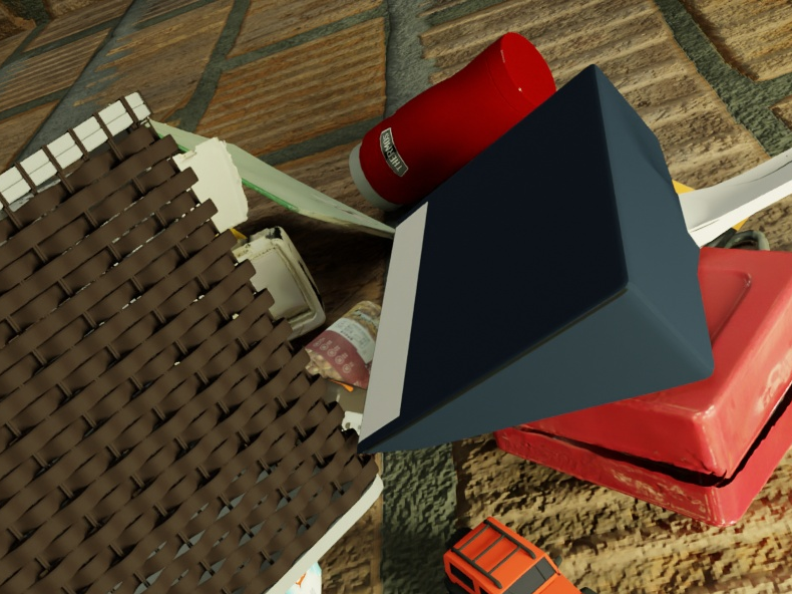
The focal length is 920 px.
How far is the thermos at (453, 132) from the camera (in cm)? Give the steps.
Edges: (360, 192), (540, 53)
Physical size across the view ≈ 21.8 cm
Size in the image = √((540 - 360)² + (192 - 53)²) = 227 px
Distance from the camera = focal length × physical size / size in the image = 920 × 21.8 / 227 = 88.4 cm
